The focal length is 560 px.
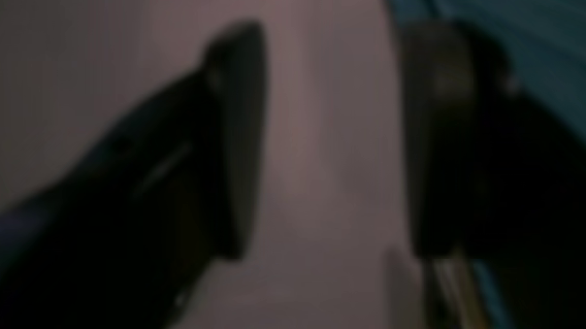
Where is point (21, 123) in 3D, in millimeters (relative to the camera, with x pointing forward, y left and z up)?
(493, 225, 36)

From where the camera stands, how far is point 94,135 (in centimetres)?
45.3

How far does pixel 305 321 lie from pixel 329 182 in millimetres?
92

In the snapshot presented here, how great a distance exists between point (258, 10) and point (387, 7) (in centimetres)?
9.1

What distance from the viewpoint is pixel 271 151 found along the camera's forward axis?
1.227 ft

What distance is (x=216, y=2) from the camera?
0.389 meters

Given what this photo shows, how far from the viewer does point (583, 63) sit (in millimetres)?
281

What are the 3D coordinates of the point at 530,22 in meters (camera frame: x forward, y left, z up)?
(0.291, -0.131, 0.078)

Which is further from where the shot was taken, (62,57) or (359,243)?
(62,57)

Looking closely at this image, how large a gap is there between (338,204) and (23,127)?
293mm

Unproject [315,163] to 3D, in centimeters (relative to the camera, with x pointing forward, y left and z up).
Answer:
(36.0, -1.5, 0.1)

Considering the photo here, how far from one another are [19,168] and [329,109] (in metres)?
0.292

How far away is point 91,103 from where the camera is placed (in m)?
0.452

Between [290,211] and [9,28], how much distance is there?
0.304 metres

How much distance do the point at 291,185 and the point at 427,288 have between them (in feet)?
0.349

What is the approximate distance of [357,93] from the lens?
34.2cm

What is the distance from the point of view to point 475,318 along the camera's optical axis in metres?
0.317

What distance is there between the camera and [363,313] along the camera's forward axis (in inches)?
13.90

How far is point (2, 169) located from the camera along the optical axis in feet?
1.666
